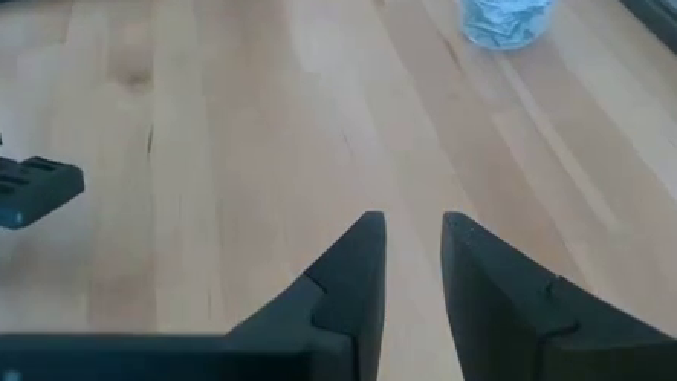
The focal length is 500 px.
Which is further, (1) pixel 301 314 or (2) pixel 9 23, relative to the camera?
(2) pixel 9 23

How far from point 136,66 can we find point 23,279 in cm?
22.9

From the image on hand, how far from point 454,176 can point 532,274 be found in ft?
1.034

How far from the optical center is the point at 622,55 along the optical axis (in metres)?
0.436

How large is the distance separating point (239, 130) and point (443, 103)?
181 millimetres

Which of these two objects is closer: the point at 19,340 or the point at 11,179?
the point at 19,340

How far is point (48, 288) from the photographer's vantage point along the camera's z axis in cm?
36.5

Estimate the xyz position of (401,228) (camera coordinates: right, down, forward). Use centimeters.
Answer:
(4.6, 2.7, 36.1)

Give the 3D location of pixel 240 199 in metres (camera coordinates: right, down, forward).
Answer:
(-0.076, 0.007, 0.393)

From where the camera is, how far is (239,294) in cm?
34.7

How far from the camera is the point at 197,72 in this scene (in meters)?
0.486

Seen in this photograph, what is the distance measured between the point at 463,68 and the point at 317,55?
0.468 ft

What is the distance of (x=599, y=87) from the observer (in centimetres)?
41.7

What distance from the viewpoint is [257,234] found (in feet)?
1.223

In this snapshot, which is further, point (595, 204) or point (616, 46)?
point (616, 46)

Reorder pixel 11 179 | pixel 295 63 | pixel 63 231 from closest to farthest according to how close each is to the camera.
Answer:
pixel 11 179
pixel 63 231
pixel 295 63

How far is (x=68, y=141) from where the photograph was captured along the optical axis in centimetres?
45.0

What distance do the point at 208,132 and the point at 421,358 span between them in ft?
0.853

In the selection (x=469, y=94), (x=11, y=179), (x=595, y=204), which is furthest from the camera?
(x=469, y=94)

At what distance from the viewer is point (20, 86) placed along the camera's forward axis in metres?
0.502

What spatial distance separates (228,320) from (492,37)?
0.332m

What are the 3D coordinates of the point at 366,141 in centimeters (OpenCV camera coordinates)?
(2.4, -4.1, 41.3)

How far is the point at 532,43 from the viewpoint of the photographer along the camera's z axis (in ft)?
1.500
